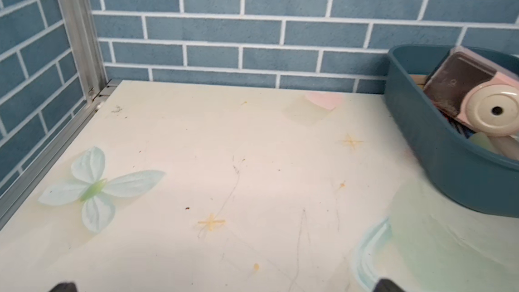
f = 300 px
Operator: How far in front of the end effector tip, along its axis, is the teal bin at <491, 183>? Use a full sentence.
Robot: The forward distance from the fingertips along the tool axis to the teal bin at <491, 183> is 13.6 cm.
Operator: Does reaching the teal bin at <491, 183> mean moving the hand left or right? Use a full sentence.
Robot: With respect to the fingers, the teal bin at <491, 183> is located on the right.
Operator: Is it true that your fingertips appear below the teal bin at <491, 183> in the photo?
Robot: Yes.
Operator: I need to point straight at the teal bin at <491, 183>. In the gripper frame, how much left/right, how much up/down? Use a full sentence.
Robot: Aligning the claw with the teal bin at <491, 183> in the gripper frame takes 22.1 cm right and 7.4 cm down.
